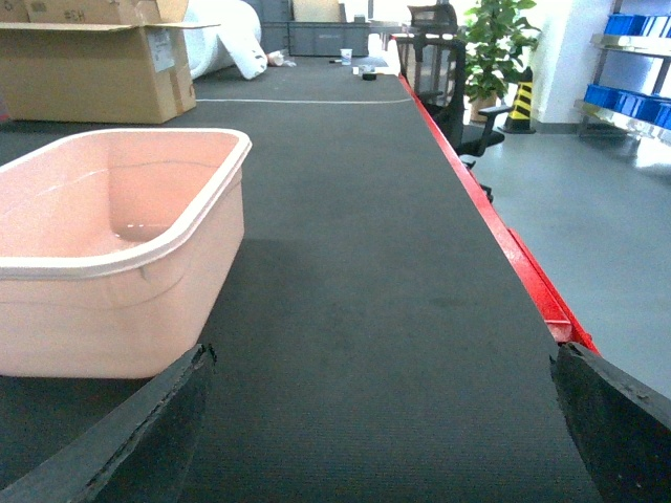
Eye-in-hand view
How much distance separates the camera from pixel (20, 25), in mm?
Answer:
about 1025 mm
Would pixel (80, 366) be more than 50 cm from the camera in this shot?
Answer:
nope
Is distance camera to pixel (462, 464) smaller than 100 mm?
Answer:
nope
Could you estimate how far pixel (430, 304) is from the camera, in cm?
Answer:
about 47.3 cm
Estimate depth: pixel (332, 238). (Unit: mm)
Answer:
about 607 mm
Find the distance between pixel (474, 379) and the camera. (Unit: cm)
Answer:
about 37.8 cm
